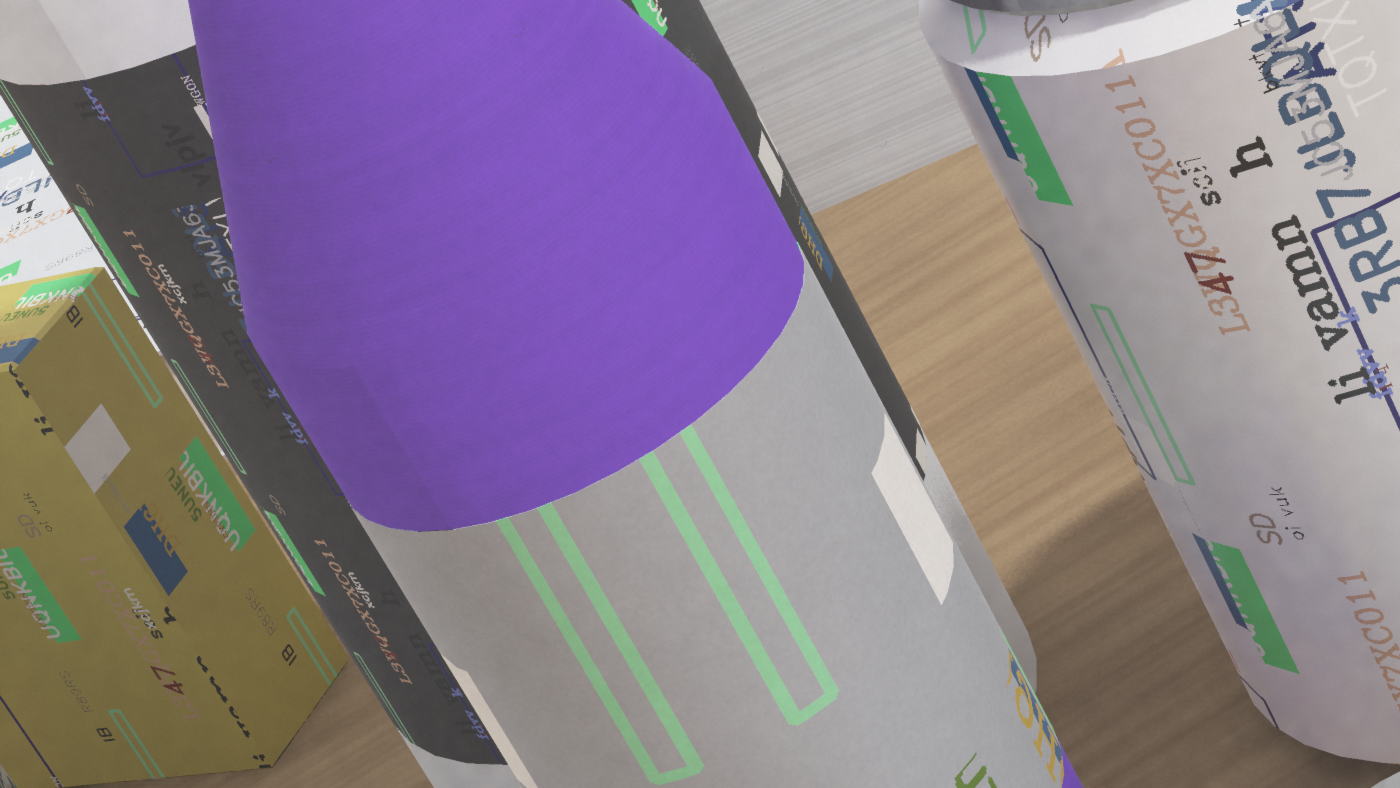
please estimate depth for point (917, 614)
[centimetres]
About 44.2 cm.
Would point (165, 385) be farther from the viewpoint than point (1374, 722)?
Yep.
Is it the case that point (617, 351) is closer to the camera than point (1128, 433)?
Yep.
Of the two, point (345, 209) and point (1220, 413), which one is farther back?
Point (1220, 413).
